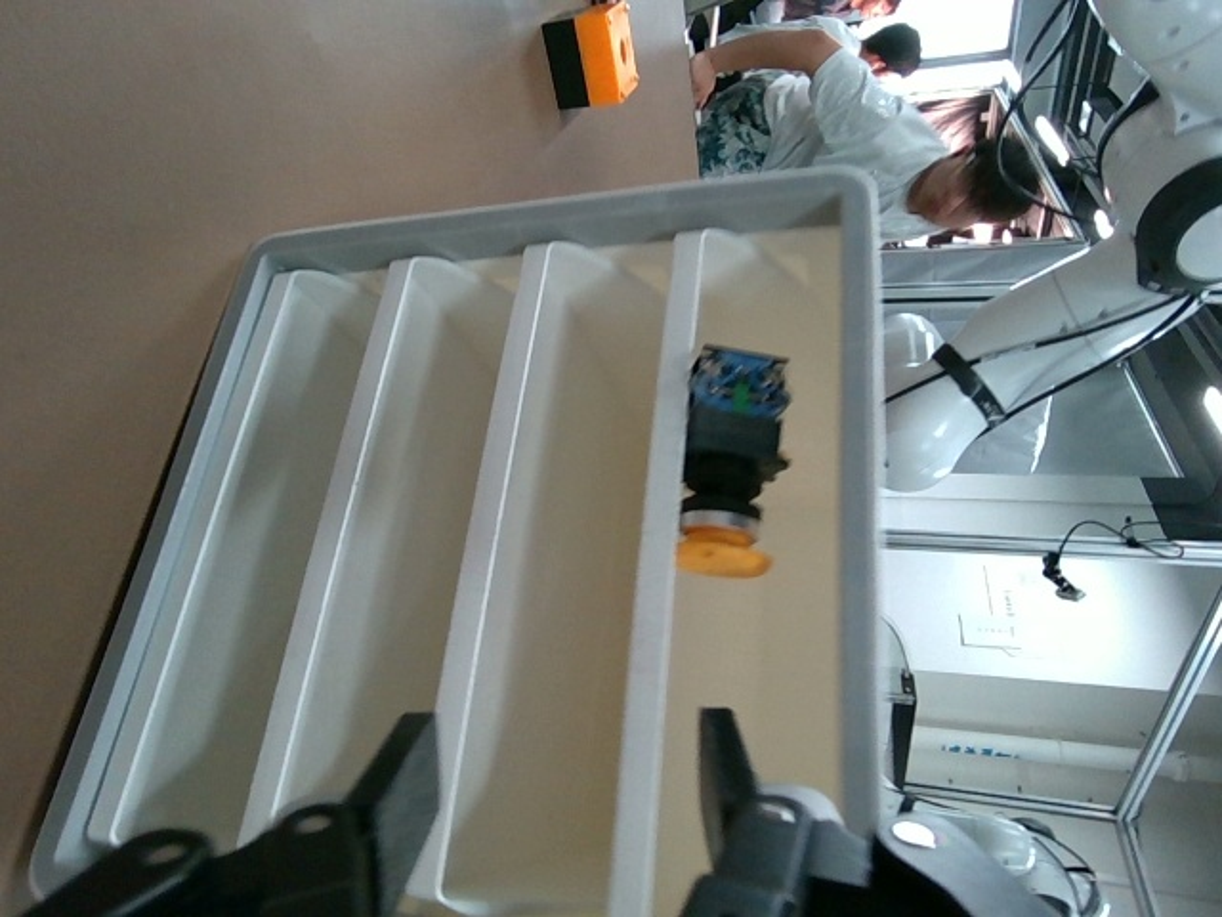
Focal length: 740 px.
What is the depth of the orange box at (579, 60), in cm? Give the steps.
Real size ≈ 8.1 cm
Endpoints: (550, 66), (632, 50)
Size in the image = √((632 - 550)² + (66 - 50)²) = 84 px
Distance = focal length × real size / size in the image = 740 × 8.1 / 84 = 71.4 cm
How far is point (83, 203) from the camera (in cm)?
27.3
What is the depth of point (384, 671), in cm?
28.1
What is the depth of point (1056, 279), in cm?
72.5
